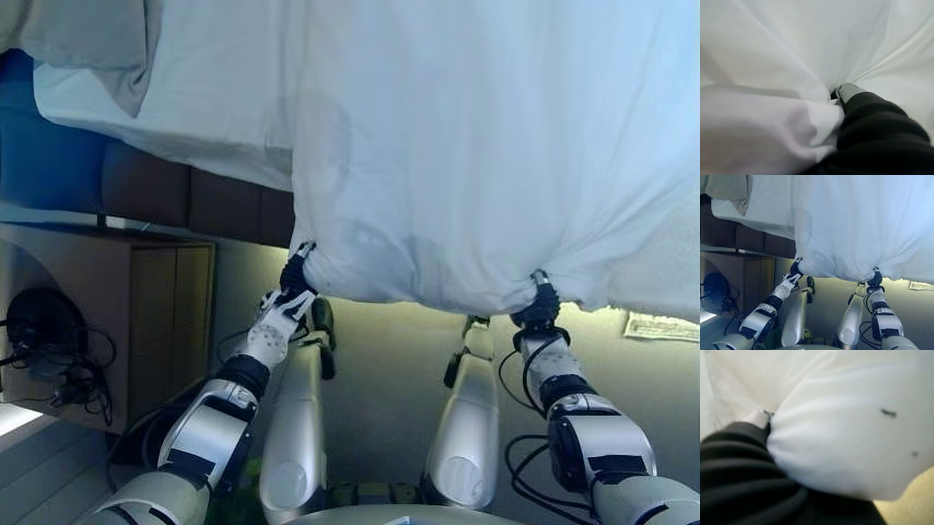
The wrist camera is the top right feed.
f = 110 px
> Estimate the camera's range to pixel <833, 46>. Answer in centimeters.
12.2
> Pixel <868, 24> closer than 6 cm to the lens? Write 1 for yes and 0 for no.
0
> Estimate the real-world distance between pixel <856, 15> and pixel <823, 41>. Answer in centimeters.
4.7
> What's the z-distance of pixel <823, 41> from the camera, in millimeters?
120
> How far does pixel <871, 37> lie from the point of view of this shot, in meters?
0.129
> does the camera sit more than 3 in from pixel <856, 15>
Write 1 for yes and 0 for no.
1
